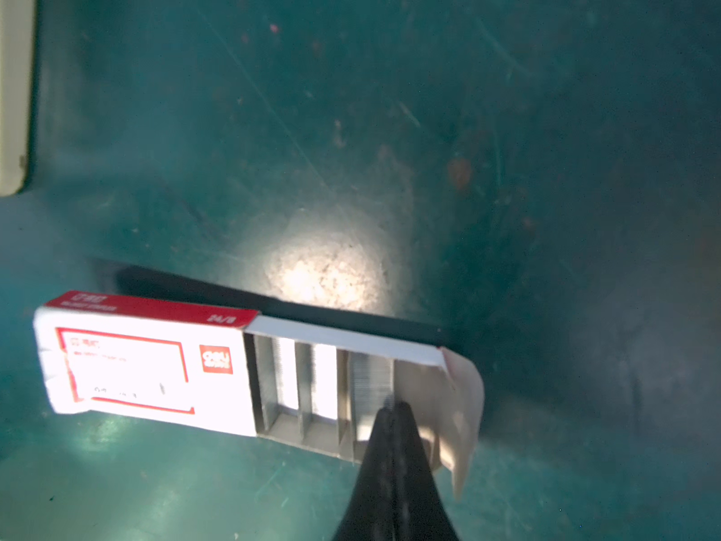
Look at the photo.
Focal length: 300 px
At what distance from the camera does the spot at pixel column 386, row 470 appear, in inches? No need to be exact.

The depth is 3 inches.

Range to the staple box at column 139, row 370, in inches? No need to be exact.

About 4 inches.

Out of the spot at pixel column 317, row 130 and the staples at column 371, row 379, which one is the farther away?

The more distant is the staples at column 371, row 379.

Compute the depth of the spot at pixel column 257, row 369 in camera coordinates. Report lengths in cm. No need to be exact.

It's about 10 centimetres away.

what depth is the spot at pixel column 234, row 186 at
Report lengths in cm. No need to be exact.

9 centimetres, roughly.

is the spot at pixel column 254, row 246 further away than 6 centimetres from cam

yes

